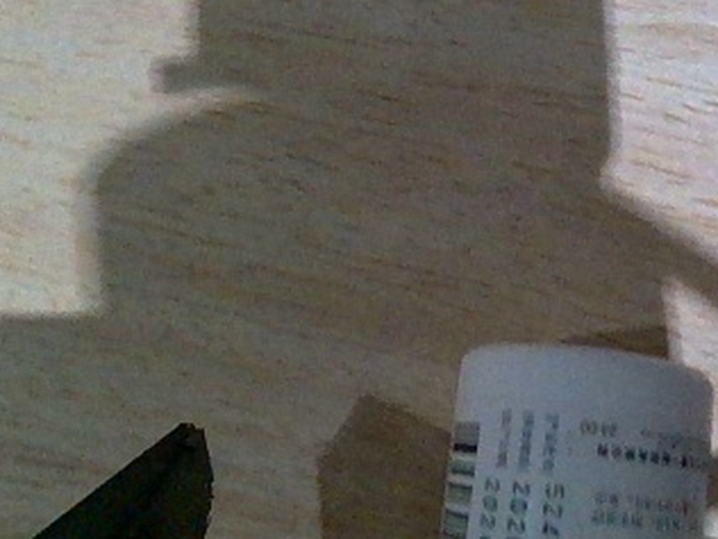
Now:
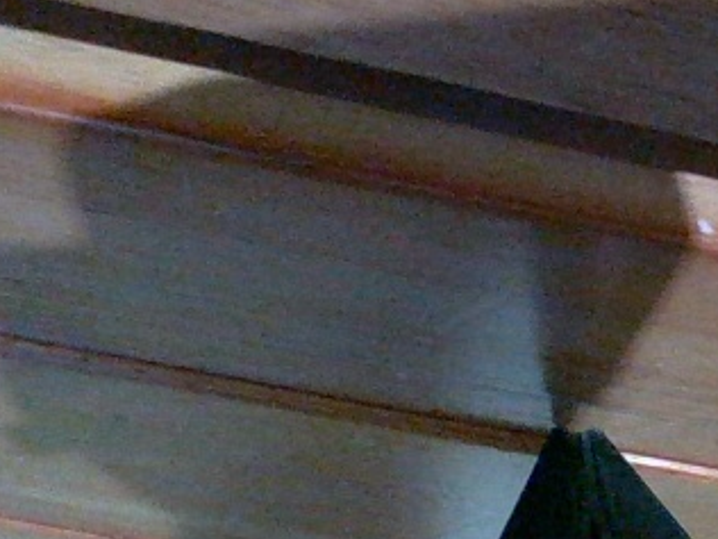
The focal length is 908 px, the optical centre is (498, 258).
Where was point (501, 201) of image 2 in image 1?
moved
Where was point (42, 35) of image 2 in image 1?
out of view
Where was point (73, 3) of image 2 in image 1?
out of view
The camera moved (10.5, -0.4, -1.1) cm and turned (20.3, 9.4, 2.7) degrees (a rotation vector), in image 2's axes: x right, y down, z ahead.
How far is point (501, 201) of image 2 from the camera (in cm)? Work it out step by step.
In image 1: it moved, so can't triangulate
Depth ≈ 6.7 cm
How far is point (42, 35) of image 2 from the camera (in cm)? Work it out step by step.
In image 1: out of view, so can't triangulate
Depth ≈ 6.1 cm
